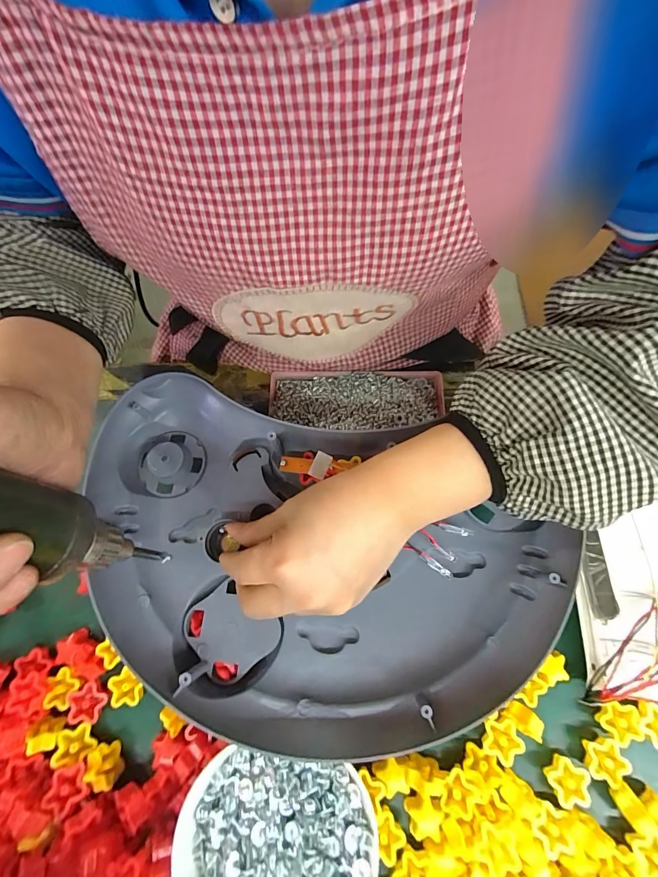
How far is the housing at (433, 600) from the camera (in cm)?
25.3
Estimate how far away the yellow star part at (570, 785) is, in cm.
24.4
